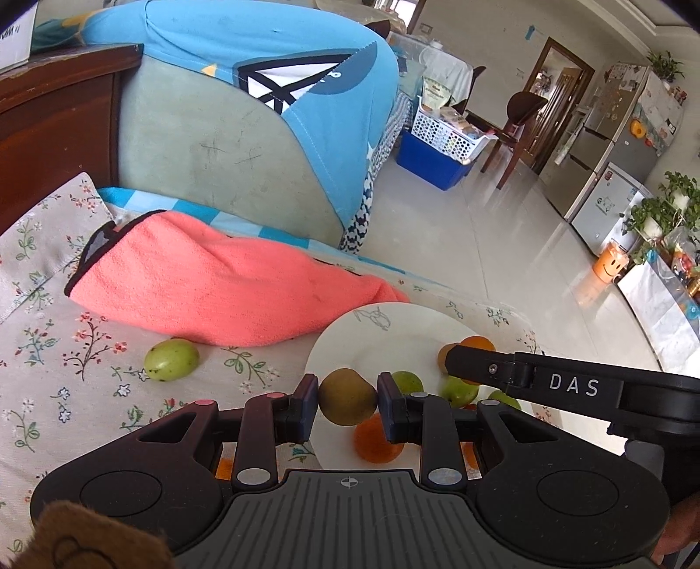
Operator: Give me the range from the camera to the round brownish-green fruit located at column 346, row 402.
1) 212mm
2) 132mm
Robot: 2)
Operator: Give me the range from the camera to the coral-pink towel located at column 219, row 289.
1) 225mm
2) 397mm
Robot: 1)
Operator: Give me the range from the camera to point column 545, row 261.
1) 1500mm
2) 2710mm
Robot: 1)
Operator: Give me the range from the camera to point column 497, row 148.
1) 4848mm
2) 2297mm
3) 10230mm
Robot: 2)
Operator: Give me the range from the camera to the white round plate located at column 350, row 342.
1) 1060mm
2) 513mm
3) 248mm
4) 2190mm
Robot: 3)
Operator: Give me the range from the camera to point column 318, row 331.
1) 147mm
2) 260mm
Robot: 2)
